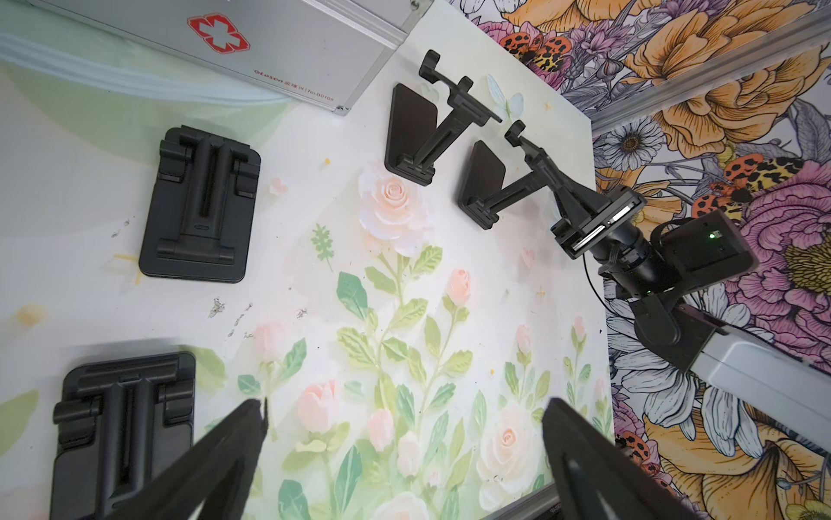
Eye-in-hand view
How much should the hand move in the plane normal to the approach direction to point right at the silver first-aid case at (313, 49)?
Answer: 7.8cm to the left and 11.9cm up
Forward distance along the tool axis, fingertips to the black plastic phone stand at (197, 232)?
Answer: 14.2cm
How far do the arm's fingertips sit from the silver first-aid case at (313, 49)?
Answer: 26.8cm
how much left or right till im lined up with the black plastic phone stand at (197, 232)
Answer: 15.9cm to the left
